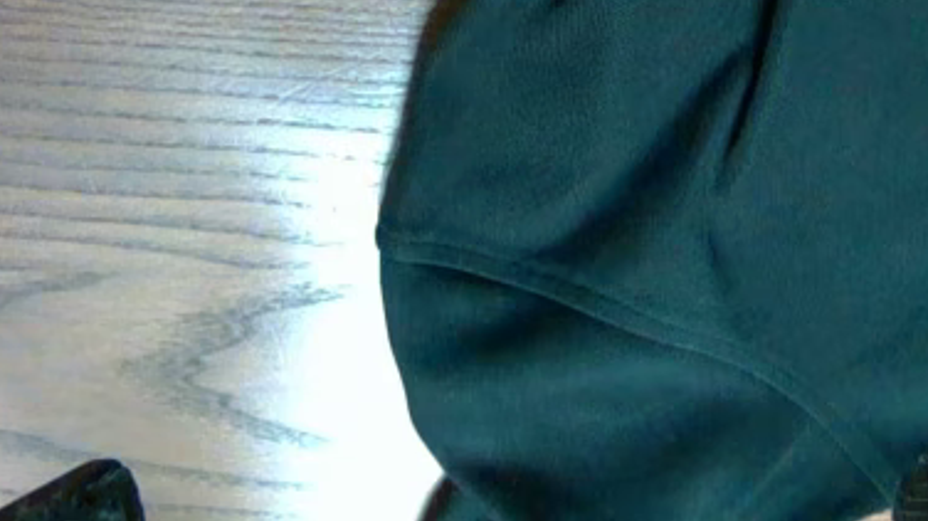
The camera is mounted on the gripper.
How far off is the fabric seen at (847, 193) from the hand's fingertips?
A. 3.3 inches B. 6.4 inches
B. 6.4 inches
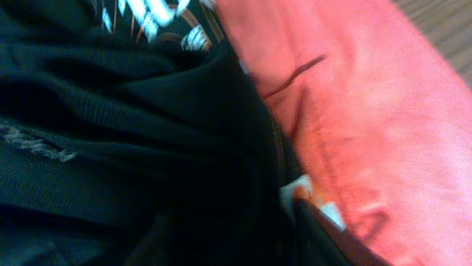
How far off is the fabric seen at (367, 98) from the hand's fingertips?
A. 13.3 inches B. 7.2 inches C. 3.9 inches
C. 3.9 inches
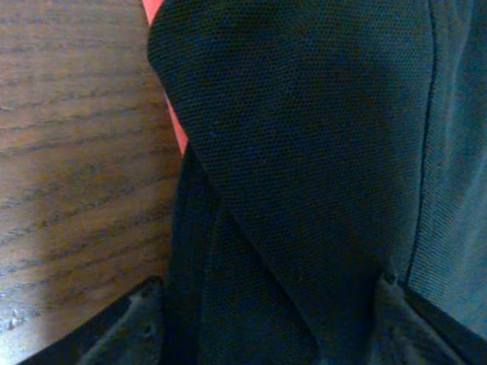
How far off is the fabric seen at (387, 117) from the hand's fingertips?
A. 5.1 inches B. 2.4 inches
B. 2.4 inches
